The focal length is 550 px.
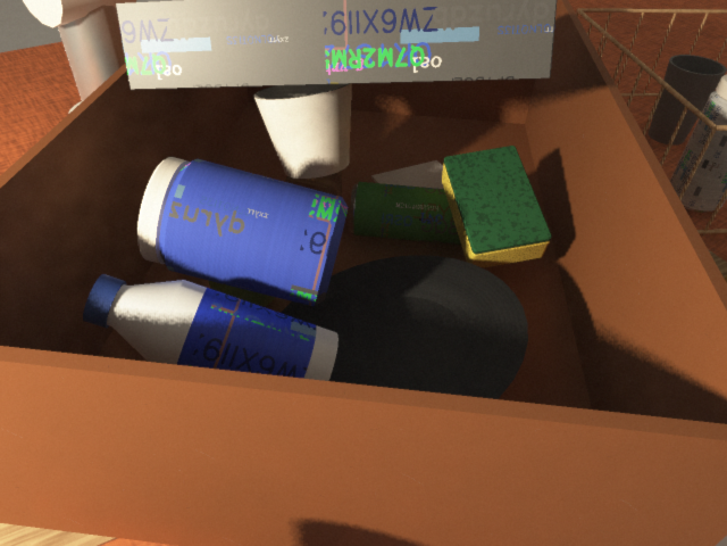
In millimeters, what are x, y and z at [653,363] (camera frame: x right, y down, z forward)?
(171, 53, 326)

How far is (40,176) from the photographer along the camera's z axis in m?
0.348

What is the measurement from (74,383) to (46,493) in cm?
12.0

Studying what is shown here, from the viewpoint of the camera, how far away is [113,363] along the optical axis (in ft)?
0.740

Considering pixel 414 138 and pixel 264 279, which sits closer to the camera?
pixel 264 279

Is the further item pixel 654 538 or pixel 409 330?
pixel 409 330

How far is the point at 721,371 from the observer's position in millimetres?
259

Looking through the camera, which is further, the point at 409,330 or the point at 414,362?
the point at 409,330

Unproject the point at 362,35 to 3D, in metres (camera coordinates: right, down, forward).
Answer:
(0.000, -0.161, 0.375)

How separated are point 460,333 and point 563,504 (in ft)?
0.527

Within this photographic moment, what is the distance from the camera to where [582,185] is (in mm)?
488

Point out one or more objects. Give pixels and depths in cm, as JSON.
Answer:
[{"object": "bottle", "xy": [210, 329], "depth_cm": 32.1}, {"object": "cup", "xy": [687, 88], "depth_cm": 67.7}, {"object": "box", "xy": [334, 41], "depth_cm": 37.9}, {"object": "jar", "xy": [241, 229], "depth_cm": 35.9}]

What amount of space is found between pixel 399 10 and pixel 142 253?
237 millimetres

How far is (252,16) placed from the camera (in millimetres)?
379

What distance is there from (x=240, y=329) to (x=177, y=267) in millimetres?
84

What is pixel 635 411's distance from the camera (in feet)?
1.128

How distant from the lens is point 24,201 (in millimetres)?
336

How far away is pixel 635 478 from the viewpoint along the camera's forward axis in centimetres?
23.2
